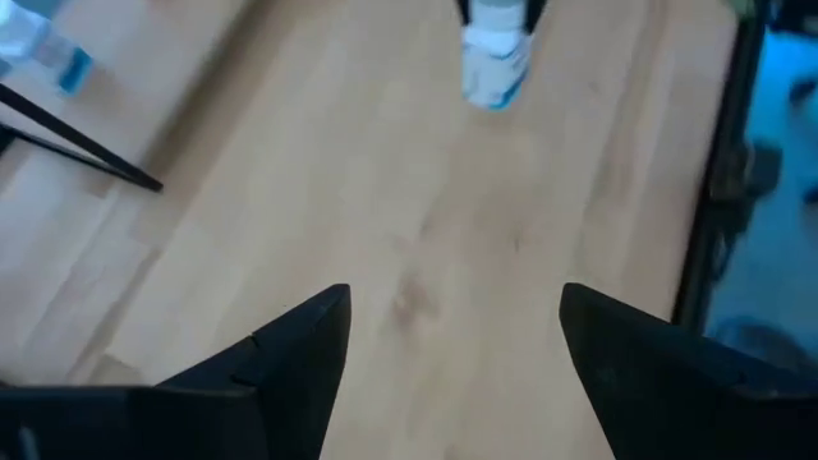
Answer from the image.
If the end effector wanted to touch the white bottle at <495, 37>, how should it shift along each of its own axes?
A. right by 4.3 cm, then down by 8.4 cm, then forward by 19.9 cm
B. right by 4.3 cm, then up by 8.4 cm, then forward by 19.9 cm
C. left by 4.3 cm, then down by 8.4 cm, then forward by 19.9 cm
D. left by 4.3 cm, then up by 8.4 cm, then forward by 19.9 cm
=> B
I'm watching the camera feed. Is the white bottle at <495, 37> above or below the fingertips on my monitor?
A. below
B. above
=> B
